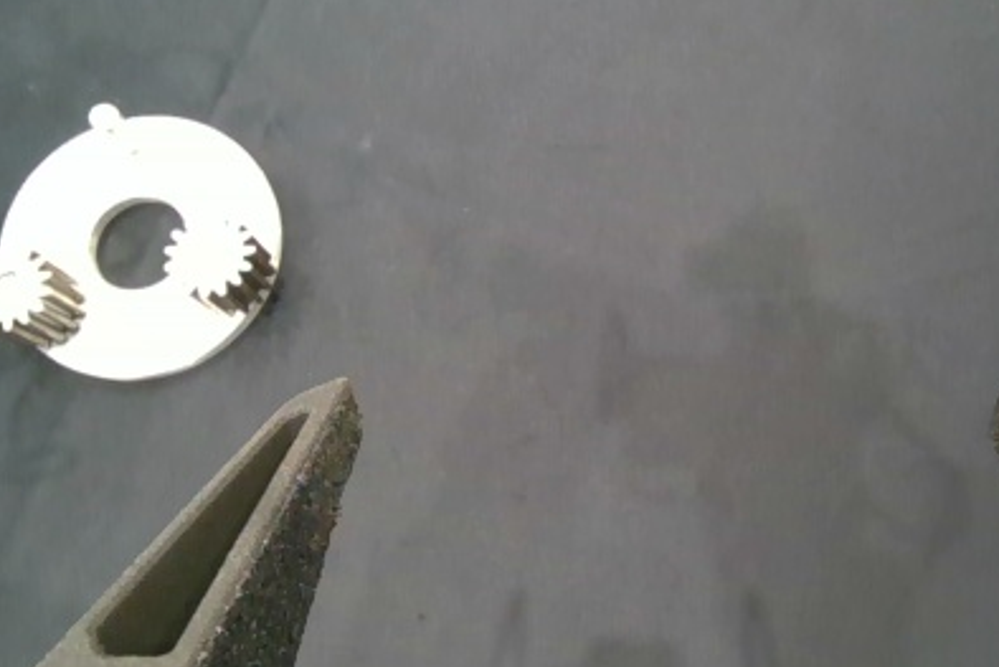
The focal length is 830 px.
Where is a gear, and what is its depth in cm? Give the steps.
Pixel: (21, 297)
Opposite edges: (11, 335), (36, 255)
Apparent span = sqrt((36 - 11)^2 + (335 - 255)^2) = 84 px
Actual span ≈ 3.9 cm
Distance = focal length * actual span / apparent span = 830 * 3.9 / 84 = 38.5 cm
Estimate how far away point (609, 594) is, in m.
0.376
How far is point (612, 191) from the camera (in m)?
0.419
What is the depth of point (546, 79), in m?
0.434
